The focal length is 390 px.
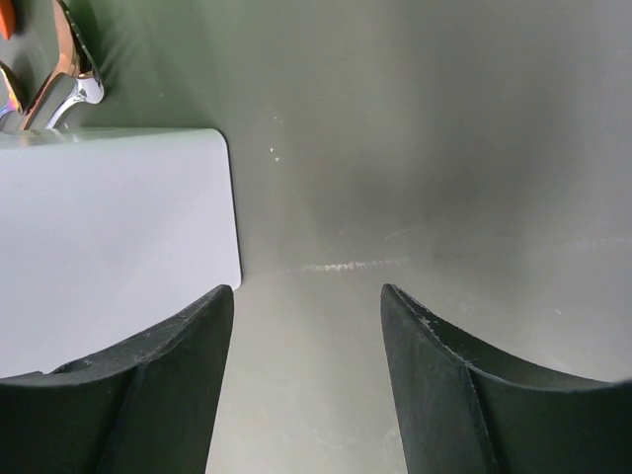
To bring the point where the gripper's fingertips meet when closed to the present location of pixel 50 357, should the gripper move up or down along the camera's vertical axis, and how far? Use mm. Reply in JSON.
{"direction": "down", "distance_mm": 22}

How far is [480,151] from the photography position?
0.138m

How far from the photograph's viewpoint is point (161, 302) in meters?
0.174

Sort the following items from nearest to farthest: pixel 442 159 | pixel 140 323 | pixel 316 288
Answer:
1. pixel 442 159
2. pixel 140 323
3. pixel 316 288

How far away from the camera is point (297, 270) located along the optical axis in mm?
200

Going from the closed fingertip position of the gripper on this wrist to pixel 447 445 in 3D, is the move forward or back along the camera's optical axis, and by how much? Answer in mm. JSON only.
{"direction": "back", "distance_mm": 72}

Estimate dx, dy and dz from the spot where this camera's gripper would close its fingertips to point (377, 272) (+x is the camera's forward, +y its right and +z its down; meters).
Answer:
(0.027, 0.032, -0.006)

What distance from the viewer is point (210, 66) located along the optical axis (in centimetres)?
18.8

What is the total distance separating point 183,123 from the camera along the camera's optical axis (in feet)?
0.688

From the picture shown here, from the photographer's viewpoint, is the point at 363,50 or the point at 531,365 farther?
the point at 363,50

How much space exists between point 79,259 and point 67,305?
17 mm

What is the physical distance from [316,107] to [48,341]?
13.6 centimetres

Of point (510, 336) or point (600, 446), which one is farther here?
point (510, 336)

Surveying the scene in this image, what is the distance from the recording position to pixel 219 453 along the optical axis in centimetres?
30.5

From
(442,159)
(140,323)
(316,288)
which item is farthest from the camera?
(316,288)

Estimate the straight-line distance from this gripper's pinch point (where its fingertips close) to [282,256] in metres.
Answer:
0.056

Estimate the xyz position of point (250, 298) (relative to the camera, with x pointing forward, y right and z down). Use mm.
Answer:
(227, -38, 34)

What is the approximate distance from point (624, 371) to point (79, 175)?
0.675 ft

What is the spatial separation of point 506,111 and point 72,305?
0.168 meters

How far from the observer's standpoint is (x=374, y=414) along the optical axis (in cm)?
20.5

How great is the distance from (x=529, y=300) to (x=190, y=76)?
7.37 inches

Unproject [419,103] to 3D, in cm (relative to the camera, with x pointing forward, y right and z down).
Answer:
(14.3, 3.8, -5.1)

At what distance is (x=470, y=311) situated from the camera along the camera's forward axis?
0.519ft

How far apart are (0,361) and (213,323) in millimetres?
73

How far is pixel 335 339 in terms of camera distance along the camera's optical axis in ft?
0.663

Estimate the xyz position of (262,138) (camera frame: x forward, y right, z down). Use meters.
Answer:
(0.186, -0.026, -0.049)

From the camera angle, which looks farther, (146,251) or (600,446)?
(146,251)
